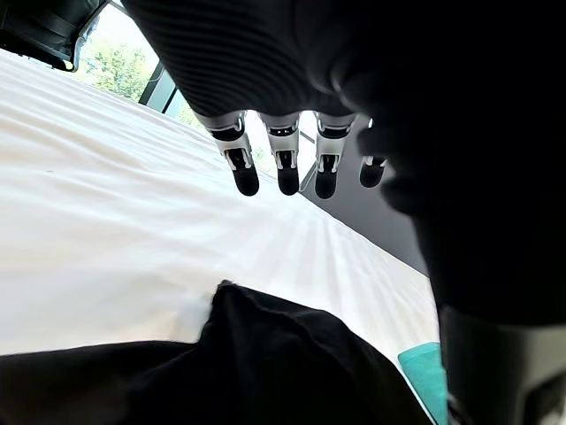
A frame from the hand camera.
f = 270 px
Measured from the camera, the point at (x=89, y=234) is 21.7 centimetres away.
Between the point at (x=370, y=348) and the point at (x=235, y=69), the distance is 23.0 centimetres.
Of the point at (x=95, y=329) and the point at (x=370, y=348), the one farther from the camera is the point at (x=370, y=348).
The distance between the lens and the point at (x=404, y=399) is 20.3 centimetres.
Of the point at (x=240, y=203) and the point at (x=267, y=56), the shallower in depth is the point at (x=267, y=56).
